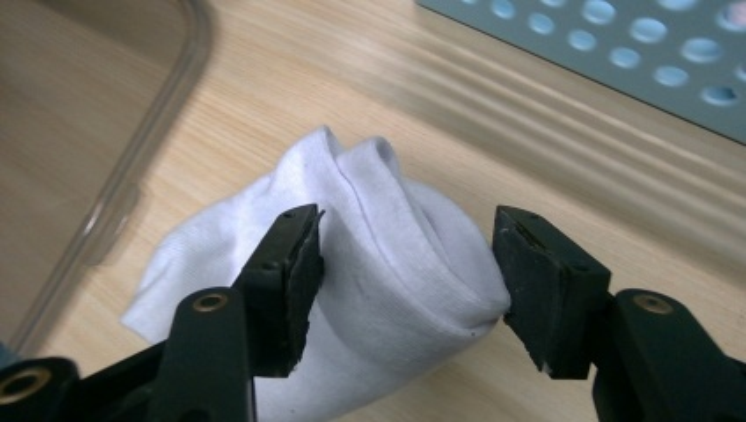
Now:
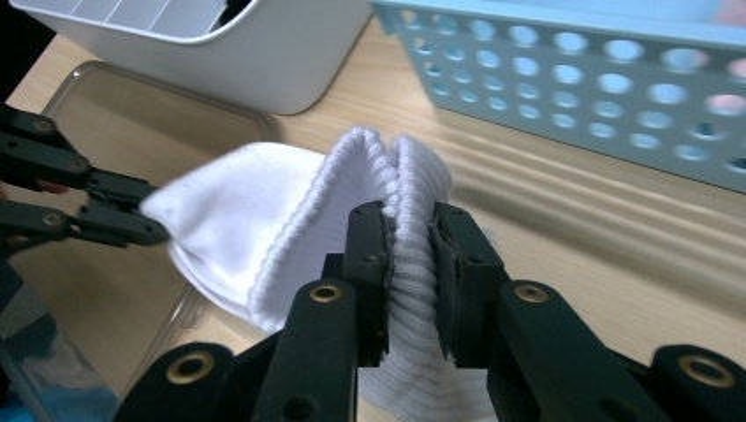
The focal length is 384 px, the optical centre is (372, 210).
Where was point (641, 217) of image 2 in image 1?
[637, 163]
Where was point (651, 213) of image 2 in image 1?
[648, 159]
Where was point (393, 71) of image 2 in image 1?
out of view
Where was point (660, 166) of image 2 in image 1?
[670, 107]
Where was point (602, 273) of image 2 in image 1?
[589, 221]
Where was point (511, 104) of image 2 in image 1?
[521, 12]
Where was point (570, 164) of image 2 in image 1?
[570, 95]
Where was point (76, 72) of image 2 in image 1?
out of view
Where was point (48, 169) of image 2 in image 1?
out of view
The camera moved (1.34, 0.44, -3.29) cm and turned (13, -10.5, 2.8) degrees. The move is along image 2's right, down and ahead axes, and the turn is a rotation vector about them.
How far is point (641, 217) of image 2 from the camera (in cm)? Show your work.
Same point in image 1: (637, 163)
Lens distortion: small
Without the rotation = (637, 163) rotated by (-13, 10.5, -2.8) degrees = (754, 233)
Shift in x = 754 - 641 = 113 px
Pixels from centre = 754 - 372 = 382 px
Depth = (focal length * move right - pixels from centre * move ahead) / shift = (384 * 1.34 - 382 * (-3.29)) / 113 = (514.56 - (-1256.78)) / 113 = 1771.34 / 113 = 15.7 cm
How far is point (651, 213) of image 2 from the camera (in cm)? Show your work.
Same point in image 1: (648, 159)
Lens distortion: small
Without the rotation = (648, 159) rotated by (-13, 10.5, -2.8) degrees = (768, 228)
Shift in x = 768 - 651 = 117 px
Pixels from centre = 768 - 372 = 396 px
Depth = (focal length * move right - pixels from centre * move ahead) / shift = (384 * 1.34 - 396 * (-3.29)) / 117 = (514.56 - (-1302.84)) / 117 = 1817.4 / 117 = 15.5 cm
